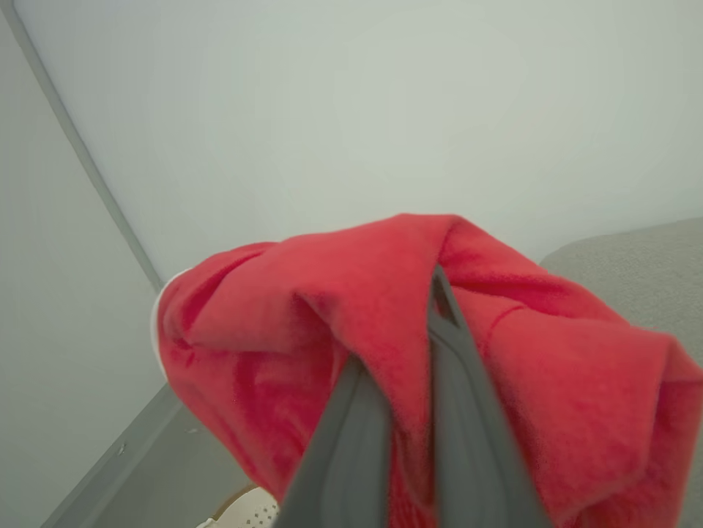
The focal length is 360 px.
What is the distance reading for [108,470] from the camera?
81.4cm

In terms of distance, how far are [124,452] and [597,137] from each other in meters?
1.204

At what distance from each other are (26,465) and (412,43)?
3.413ft

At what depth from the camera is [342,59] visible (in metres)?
0.701

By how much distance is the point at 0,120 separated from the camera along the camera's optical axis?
813mm

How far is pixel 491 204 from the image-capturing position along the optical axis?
73.1 centimetres

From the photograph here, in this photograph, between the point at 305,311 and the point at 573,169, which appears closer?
the point at 305,311

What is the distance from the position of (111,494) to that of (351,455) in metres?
1.038

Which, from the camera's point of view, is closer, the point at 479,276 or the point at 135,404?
the point at 479,276

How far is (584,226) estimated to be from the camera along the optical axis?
2.275ft

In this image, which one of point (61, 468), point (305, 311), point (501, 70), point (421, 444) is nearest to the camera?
point (421, 444)

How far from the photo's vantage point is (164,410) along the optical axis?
38.71 inches

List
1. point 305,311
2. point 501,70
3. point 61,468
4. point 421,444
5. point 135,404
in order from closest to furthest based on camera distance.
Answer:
point 421,444
point 305,311
point 501,70
point 61,468
point 135,404

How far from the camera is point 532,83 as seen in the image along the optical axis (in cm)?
61.8

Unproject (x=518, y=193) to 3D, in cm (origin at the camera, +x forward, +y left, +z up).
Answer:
(70.6, -33.7, 14.3)

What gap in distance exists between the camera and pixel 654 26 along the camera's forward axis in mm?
527

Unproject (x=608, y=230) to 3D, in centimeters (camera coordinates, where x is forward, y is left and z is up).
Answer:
(68.2, -52.3, 7.1)

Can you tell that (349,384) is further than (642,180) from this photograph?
No

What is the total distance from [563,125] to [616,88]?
0.320 feet

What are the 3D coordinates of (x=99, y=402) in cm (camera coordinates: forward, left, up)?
(83.7, 55.7, -30.9)

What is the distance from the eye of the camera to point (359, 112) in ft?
2.405

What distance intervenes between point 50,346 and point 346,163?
2.349 ft

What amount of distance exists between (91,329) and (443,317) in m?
1.003
